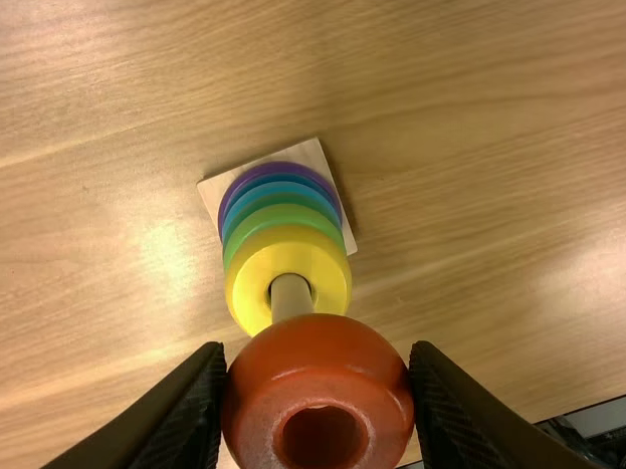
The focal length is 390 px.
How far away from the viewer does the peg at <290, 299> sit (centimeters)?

12.8 cm from the camera.

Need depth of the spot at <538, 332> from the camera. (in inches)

Close to 13.2 in.

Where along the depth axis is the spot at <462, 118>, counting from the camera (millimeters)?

It's about 276 mm away.

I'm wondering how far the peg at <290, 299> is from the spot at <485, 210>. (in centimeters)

About 22.3 cm apart.

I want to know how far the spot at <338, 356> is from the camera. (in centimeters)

The depth is 7.7 cm.

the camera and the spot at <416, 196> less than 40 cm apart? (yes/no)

yes

